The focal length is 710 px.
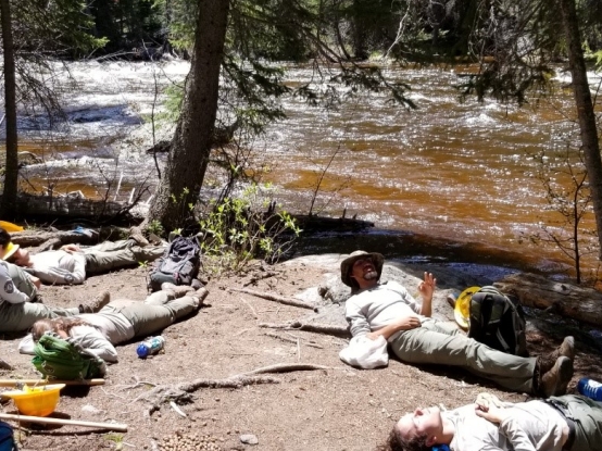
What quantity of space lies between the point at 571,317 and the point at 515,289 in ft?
2.25

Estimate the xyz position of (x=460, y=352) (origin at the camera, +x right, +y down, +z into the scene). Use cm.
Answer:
(141, 113, 644)

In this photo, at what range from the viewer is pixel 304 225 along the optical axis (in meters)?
12.5

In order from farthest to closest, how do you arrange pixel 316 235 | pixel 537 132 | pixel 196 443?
pixel 537 132 > pixel 316 235 > pixel 196 443

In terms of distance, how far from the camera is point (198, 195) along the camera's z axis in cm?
1082

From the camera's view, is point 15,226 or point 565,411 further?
point 15,226

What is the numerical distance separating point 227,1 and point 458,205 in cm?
636

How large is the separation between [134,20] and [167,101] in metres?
23.5

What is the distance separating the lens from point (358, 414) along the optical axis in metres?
5.69

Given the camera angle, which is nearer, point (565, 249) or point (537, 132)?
point (565, 249)

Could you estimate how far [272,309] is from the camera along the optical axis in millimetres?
8072

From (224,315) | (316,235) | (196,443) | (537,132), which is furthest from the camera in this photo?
(537,132)

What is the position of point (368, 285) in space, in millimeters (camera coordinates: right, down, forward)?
(667, 599, 7146)

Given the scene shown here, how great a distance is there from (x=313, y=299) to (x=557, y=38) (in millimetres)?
4469

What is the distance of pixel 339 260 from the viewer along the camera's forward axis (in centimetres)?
940

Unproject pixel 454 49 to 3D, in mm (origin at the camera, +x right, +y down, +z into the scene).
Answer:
(1984, -2289, 9472)

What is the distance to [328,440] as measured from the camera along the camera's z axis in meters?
5.28

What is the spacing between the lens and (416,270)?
1000 centimetres

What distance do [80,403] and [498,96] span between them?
6584 mm

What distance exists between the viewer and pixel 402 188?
15.0m

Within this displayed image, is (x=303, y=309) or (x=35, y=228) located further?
(x=35, y=228)

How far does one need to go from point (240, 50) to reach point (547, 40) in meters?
4.32

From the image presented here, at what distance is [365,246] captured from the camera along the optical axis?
11734mm
